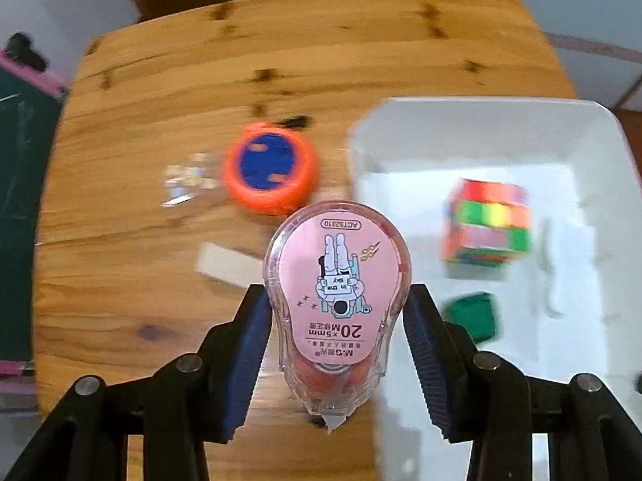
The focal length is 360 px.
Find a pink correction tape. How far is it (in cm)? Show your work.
Position in the image: (335, 266)
Opposite edges: (268, 293), (391, 328)
Size in the image = √((391 - 268)² + (328 - 293)²) = 128 px
Real size ≈ 3.9 cm
Distance from the camera = focal length × real size / size in the image = 360 × 3.9 / 128 = 11.0 cm
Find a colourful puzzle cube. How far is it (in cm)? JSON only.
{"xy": [490, 216], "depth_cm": 24.2}
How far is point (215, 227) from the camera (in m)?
0.301
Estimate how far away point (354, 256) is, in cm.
10.9
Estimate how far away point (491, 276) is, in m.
0.278
